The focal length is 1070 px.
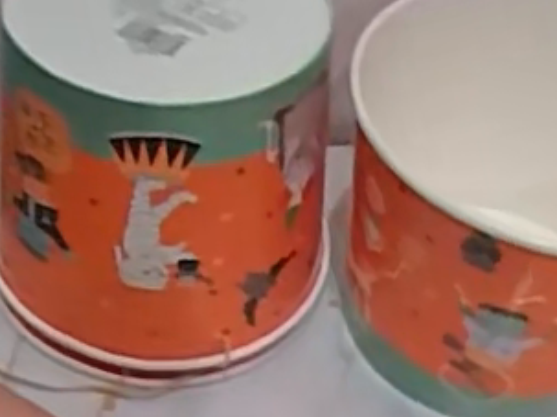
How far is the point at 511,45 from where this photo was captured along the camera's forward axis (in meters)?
0.486

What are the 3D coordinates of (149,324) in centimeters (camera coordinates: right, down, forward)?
(-5.5, 5.0, 45.5)

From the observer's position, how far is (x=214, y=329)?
0.461 meters

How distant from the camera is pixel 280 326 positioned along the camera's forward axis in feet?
1.589

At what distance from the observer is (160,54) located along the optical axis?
0.422 meters

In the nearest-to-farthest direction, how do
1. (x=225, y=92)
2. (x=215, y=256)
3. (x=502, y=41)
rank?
(x=225, y=92)
(x=215, y=256)
(x=502, y=41)

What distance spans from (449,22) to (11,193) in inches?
8.01

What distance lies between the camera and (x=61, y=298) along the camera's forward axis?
46.1 cm

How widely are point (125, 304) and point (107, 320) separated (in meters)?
0.014

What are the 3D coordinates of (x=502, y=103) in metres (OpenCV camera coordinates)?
(0.103, -0.048, 0.505)

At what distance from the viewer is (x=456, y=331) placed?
434 millimetres

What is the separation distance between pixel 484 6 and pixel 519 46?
0.088 ft

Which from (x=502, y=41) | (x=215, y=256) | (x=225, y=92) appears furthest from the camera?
(x=502, y=41)

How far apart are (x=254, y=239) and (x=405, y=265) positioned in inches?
2.45

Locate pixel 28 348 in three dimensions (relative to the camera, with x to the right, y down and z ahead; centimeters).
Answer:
(-11.6, 6.5, 49.0)

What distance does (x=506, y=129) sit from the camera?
1.690 ft

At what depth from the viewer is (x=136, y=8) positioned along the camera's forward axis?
445 millimetres

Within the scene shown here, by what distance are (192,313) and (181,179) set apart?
73 millimetres

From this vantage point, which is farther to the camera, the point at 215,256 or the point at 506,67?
the point at 506,67

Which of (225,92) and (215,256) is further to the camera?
(215,256)

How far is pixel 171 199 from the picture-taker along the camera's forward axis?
0.410 metres

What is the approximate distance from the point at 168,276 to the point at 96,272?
31 millimetres
